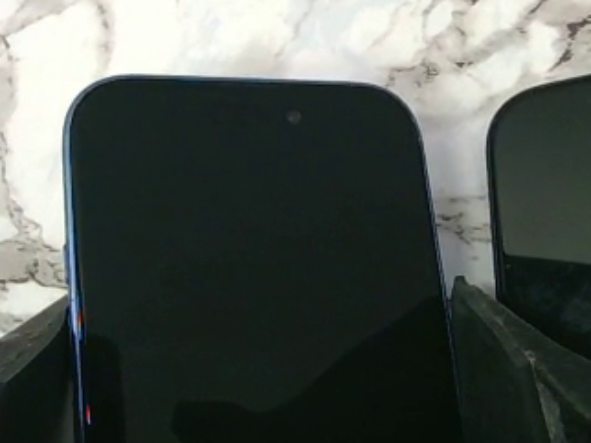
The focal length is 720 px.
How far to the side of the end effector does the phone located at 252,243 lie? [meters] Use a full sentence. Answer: To line the gripper up with the phone located at 252,243, it needs to move 0.005 m left.
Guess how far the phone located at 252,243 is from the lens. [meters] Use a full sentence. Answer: The phone located at 252,243 appears at a camera distance of 0.132 m.
